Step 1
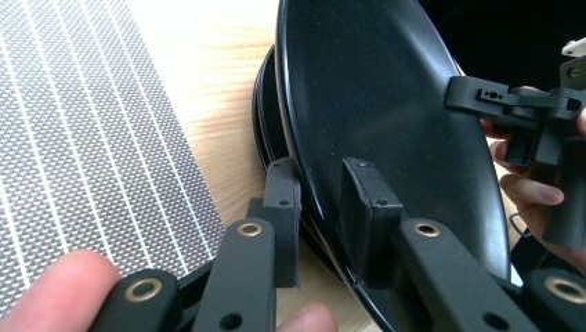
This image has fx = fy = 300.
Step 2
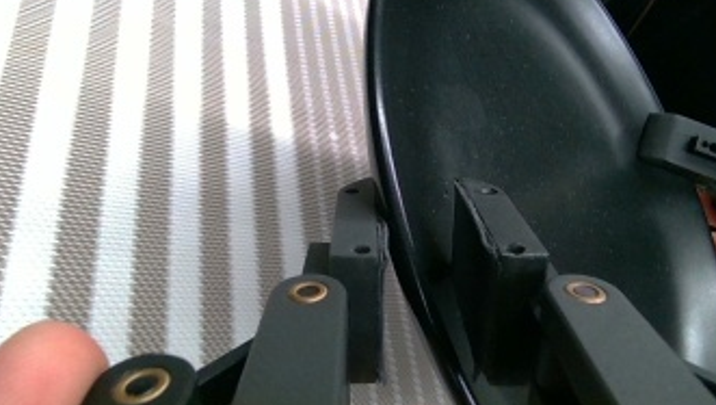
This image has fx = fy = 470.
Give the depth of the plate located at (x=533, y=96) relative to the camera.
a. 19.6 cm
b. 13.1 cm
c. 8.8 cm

a

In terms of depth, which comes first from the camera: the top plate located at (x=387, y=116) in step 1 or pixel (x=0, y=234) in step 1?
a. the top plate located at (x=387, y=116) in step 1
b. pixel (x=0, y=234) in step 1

b

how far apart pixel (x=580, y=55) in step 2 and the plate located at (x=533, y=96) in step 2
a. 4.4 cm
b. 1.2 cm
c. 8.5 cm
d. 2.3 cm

a

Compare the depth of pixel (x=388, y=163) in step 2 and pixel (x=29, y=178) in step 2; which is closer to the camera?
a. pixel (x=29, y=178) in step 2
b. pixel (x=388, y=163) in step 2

b

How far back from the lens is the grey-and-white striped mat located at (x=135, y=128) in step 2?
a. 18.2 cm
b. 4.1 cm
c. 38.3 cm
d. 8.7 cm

a

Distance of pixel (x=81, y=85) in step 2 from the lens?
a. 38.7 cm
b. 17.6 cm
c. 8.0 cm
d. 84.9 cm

b

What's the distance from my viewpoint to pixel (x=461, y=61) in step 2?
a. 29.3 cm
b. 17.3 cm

b

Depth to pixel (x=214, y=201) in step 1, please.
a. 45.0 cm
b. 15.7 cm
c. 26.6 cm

b

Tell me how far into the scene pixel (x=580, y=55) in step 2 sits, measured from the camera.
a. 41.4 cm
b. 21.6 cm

b

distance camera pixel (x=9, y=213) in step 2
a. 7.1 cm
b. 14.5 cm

b

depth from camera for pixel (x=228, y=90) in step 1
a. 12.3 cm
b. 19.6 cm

b

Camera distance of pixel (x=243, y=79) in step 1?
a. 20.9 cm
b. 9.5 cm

a

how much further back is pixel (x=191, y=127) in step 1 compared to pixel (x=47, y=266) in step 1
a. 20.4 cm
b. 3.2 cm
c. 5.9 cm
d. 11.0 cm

c

